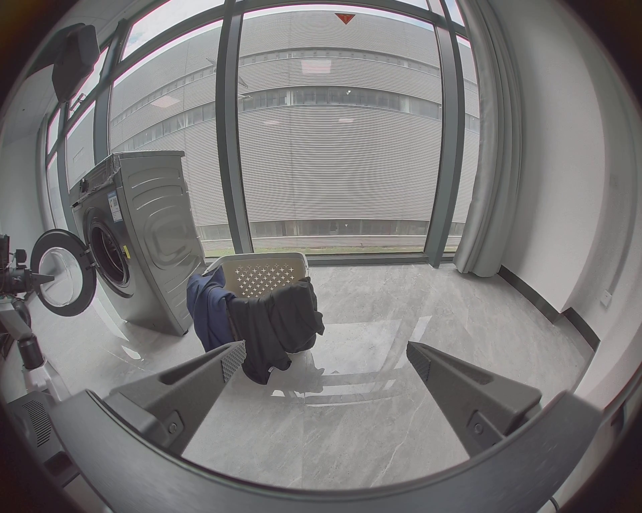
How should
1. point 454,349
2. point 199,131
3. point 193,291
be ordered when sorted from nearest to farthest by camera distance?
point 193,291
point 454,349
point 199,131

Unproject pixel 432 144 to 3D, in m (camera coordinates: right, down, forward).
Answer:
(0.810, -0.817, 0.995)

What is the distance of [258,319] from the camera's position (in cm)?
48.5

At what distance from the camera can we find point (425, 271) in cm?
122.6

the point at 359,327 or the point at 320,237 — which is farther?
the point at 320,237

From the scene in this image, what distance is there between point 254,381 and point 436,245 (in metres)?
1.449

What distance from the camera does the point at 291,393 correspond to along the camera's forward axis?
1.677 feet

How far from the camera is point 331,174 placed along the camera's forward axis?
110.6cm

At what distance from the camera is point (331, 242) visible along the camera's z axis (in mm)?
1340

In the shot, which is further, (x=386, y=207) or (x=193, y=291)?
(x=386, y=207)

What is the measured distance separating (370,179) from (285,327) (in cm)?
107.8

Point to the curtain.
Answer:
(491, 168)

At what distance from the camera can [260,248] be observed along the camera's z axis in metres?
1.342

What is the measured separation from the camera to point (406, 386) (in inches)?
20.01

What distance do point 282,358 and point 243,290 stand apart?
1.236 feet

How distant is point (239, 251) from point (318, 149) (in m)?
0.882

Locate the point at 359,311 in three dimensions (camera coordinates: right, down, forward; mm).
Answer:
(202, 290, 888)

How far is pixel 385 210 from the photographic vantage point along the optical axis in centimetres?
123.3
